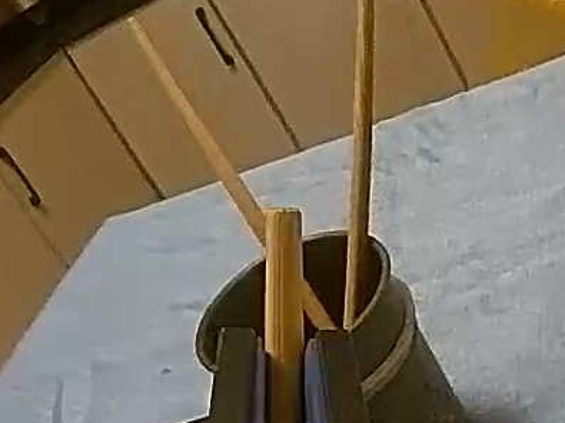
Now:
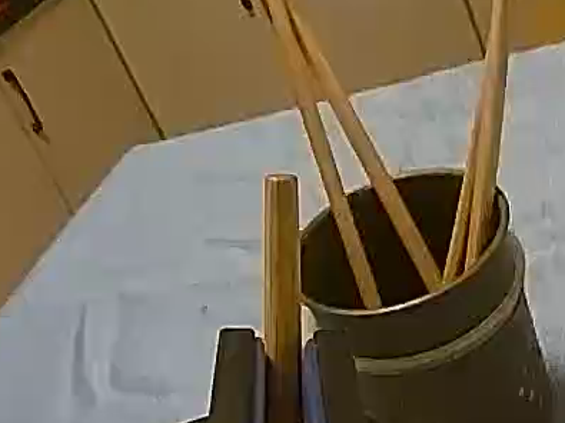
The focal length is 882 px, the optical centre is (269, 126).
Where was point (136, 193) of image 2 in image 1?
[109, 264]
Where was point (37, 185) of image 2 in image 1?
[40, 256]
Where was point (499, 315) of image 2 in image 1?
[388, 366]
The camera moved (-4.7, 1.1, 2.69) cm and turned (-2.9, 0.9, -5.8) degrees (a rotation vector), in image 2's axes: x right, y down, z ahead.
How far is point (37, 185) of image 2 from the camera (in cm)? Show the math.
In image 1: (40, 256)
Lens distortion: too large to triangulate
Depth ≈ 151.5 cm
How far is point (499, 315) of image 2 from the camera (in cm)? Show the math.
In image 1: (388, 366)
Lens distortion: too large to triangulate
Depth ≈ 28.0 cm
